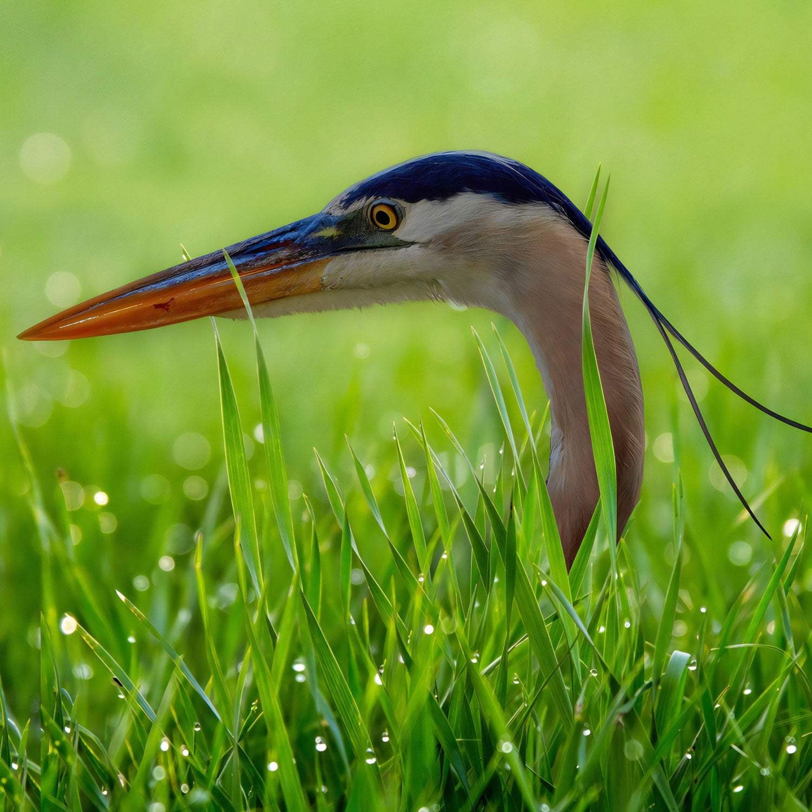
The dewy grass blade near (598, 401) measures 0.3 inches across.
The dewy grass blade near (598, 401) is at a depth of 26.7 inches.
